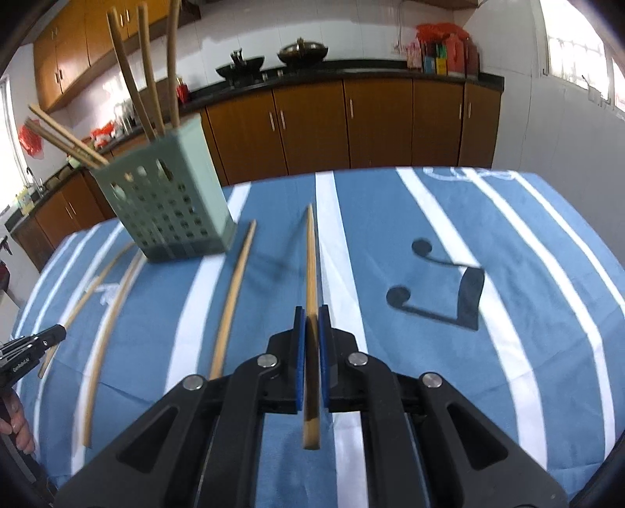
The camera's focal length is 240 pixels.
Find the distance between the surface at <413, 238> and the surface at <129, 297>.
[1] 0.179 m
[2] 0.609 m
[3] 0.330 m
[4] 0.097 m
3
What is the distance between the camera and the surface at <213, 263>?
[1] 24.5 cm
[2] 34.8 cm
1
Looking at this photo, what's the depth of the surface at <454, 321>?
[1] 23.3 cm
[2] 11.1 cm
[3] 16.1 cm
3
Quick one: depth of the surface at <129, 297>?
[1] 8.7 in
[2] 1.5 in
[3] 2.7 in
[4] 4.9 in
1
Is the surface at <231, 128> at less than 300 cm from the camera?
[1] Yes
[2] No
1
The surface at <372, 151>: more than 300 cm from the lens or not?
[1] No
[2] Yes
1
